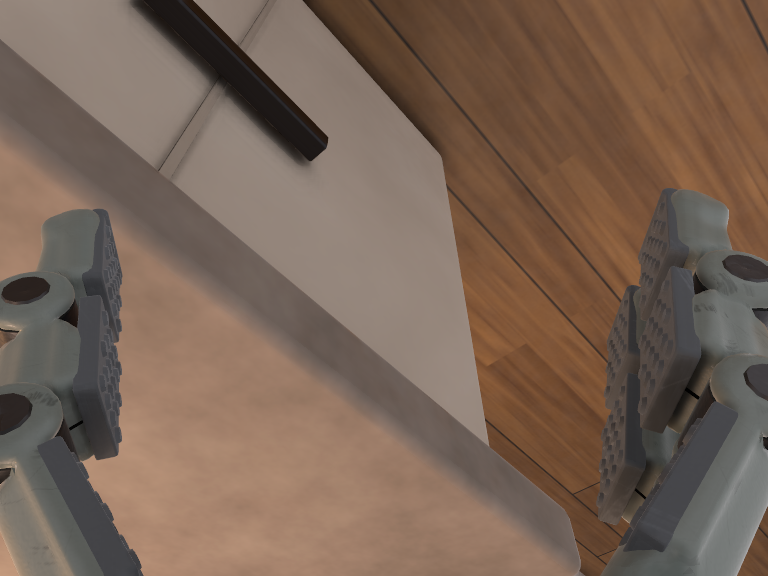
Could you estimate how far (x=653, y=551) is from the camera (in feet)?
0.224

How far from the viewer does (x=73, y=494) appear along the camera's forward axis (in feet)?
0.267

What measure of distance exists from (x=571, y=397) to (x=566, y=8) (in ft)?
3.492

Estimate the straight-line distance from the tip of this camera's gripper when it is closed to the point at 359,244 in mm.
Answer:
602

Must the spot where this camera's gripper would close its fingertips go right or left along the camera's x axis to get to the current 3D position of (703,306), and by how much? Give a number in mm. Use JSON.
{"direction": "right", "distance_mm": 52}

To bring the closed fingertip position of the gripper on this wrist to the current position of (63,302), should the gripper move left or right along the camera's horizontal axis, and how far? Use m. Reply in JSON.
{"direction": "left", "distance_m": 0.055}

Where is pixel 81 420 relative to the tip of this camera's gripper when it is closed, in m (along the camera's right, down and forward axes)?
(-0.048, 0.029, -0.044)

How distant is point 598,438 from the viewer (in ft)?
6.265

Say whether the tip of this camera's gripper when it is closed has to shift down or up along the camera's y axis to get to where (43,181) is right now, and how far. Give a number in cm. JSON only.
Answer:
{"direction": "up", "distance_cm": 5.3}

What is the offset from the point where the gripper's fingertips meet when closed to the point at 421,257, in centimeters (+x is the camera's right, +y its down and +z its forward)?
(5.5, -3.6, 74.4)

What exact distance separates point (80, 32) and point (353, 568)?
541mm

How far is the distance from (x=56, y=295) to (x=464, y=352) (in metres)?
0.729

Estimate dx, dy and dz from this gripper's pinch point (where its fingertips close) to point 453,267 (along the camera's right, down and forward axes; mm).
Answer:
(110, -25, 833)

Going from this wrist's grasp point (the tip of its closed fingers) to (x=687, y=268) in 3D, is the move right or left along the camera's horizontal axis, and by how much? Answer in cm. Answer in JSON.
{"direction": "right", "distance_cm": 5.8}

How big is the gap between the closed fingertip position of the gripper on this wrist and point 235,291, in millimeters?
289

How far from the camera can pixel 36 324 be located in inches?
4.24

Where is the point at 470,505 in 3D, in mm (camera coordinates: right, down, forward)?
(74, 187, 540)

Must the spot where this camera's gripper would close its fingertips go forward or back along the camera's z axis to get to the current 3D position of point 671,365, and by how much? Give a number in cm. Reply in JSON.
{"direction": "back", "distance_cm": 5.2}

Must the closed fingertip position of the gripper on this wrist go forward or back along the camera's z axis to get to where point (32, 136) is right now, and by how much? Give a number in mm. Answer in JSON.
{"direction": "forward", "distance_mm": 205}

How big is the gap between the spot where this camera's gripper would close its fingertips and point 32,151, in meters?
0.290
